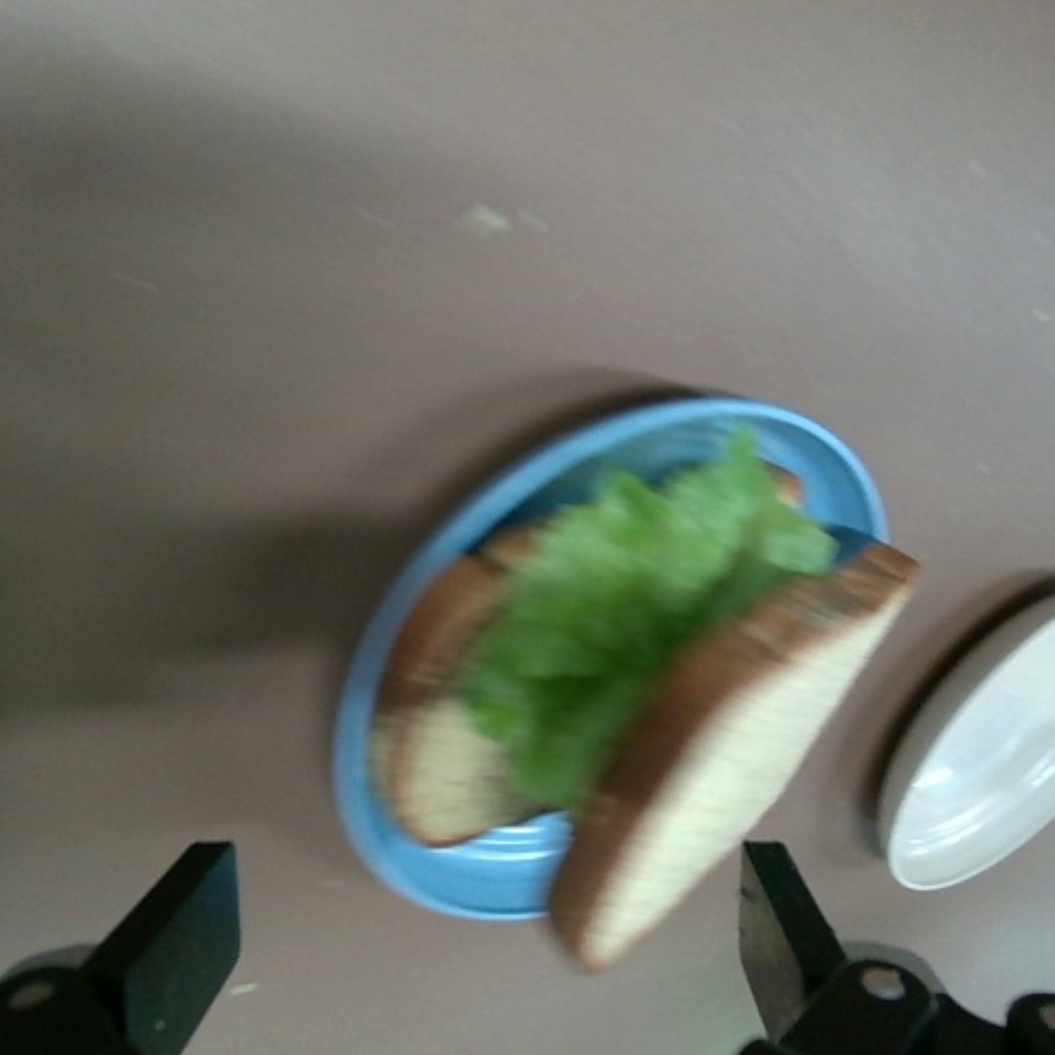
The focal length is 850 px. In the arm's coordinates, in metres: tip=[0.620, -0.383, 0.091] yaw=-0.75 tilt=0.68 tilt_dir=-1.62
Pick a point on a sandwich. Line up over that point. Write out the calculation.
Sandwich: pixel (634, 664)
Going straight down, the gripper lands at: (387, 672)
Offset right in the image ≈ 0.052 m
Offset up in the image ≈ 0.002 m
Image right, in the arm's axes = (cos(yaw), sin(yaw)) = (cos(-0.75), sin(-0.75)) = (0.732, -0.682)
Image up, in the arm's axes = (-sin(yaw), cos(yaw)) = (0.682, 0.732)
Move = offset right × image right + offset up × image up = 0.052 × (0.732, -0.682) + 0.002 × (0.682, 0.732) = (0.039, -0.034) m
New position = tip + move = (0.620, -0.383) + (0.039, -0.034) = (0.659, -0.417) m
Distance to move = √(0.039² + (-0.034)²) = 0.052 m
Lined up already (within 0.02 m)? 0.052 ≥ 0.02, so no
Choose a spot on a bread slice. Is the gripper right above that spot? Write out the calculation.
Bread slice: pixel (730, 724)
Going straight down, the gripper lands at: (387, 672)
Offset right in the image ≈ 0.056 m
Offset up in the image ≈ 0.009 m (measured parallel to the ground, though from here the point appears below the landing spot)
Image right, in the arm's axes = (cos(yaw), sin(yaw)) = (cos(-0.75), sin(-0.75)) = (0.732, -0.682)
Image up, in the arm's axes = (-sin(yaw), cos(yaw)) = (0.682, 0.732)
Move = offset right × image right + offset up × image up = 0.056 × (0.732, -0.682) + 0.009 × (0.682, 0.732) = (0.047, -0.032) m
New position = tip + move = (0.620, -0.383) + (0.047, -0.032) = (0.667, -0.415) m
Distance to move = √(0.047² + (-0.032)²) = 0.057 m
Lined up (within 0.02 m)? 0.057 ≥ 0.02, so no
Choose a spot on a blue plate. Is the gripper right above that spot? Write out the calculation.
Blue plate: pixel (497, 878)
Going straight down, the gripper lands at: (387, 672)
Offset right in the image ≈ 0.029 m
Offset up in the image ≈ -0.121 m
Image right, in the arm's axes = (cos(yaw), sin(yaw)) = (cos(-0.75), sin(-0.75)) = (0.732, -0.682)
Image up, in the arm's axes = (-sin(yaw), cos(yaw)) = (0.682, 0.732)
Move = offset right × image right + offset up × image up = 0.029 × (0.732, -0.682) + (-0.121) × (0.682, 0.732) = (-0.061, -0.108) m
New position = tip + move = (0.620, -0.383) + (-0.061, -0.108) = (0.559, -0.491) m
Distance to move = √((-0.061)² + (-0.108)²) = 0.124 m
Lined up (within 0.02 m)? 0.124 ≥ 0.02, so no
